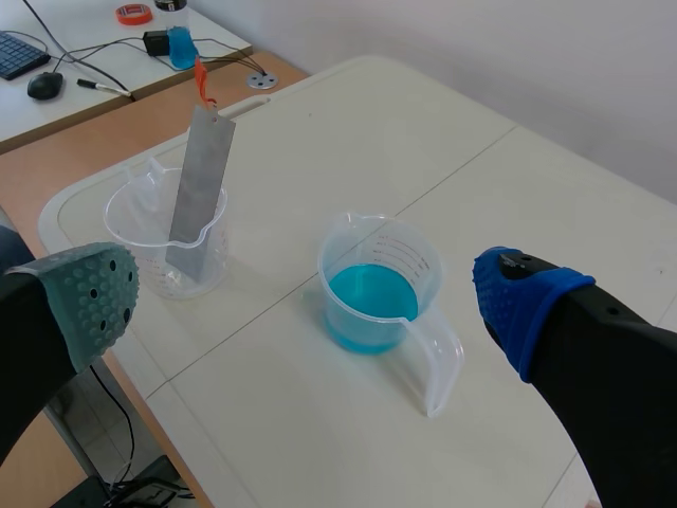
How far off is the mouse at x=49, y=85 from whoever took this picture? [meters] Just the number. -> 0.899
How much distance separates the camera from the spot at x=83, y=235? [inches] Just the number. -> 16.4
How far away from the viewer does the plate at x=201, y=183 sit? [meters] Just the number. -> 0.346
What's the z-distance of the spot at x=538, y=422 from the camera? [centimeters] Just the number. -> 32.5
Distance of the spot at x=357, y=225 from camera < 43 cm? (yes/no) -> yes
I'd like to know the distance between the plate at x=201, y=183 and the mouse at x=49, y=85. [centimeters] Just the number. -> 82.8
